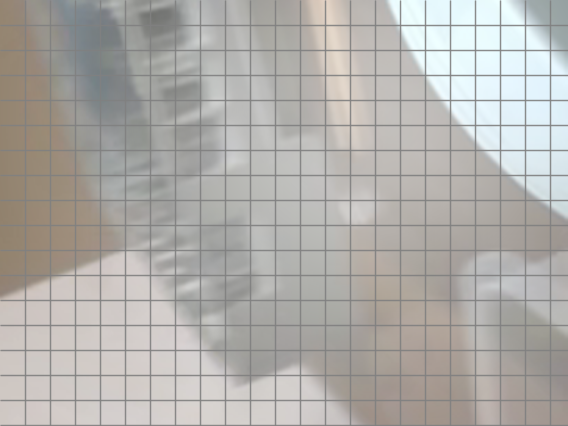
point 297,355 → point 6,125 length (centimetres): 65.7
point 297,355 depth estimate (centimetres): 64.8
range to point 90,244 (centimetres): 124.4
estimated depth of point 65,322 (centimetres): 109.6
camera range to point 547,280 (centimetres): 21.6
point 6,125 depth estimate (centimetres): 116.1
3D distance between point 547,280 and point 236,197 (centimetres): 38.7
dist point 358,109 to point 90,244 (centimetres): 79.1
